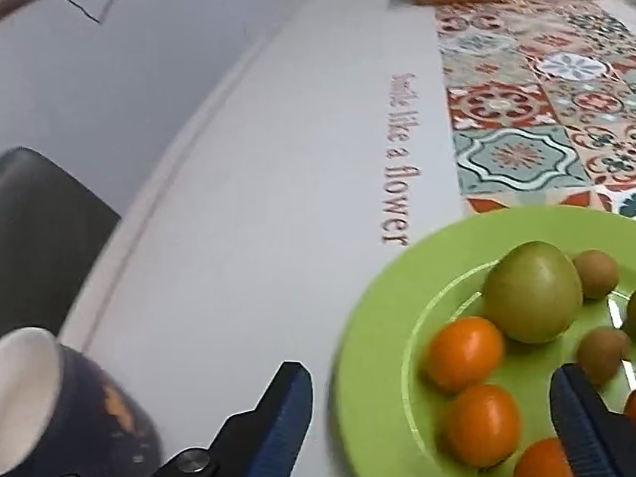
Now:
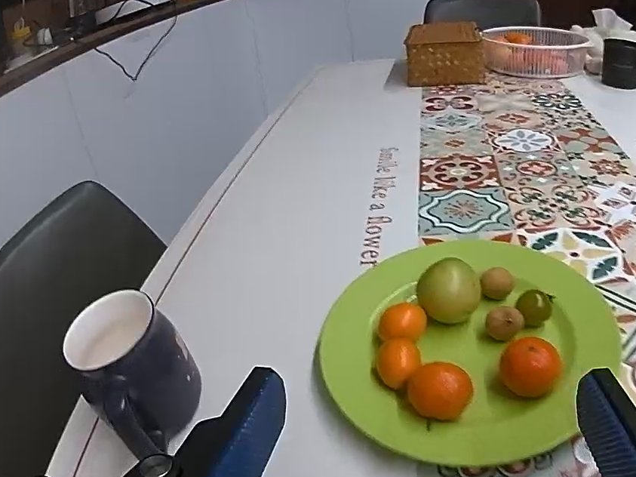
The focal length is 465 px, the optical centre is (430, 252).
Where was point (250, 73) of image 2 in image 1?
[232, 7]
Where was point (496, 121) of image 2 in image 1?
[533, 43]
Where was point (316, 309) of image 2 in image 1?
[324, 318]
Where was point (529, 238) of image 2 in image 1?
[613, 199]
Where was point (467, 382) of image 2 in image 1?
hidden
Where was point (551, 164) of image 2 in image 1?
[614, 97]
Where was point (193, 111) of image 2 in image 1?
[169, 51]
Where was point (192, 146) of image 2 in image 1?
[170, 90]
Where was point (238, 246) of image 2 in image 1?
[210, 217]
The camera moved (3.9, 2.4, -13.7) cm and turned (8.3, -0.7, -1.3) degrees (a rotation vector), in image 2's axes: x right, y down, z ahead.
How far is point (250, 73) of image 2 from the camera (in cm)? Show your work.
In image 1: (232, 7)
Lens distortion: too large to triangulate
Depth by eye ≈ 173.6 cm
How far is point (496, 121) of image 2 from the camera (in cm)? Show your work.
In image 1: (533, 43)
Lens distortion: too large to triangulate
Depth by eye ≈ 71.7 cm
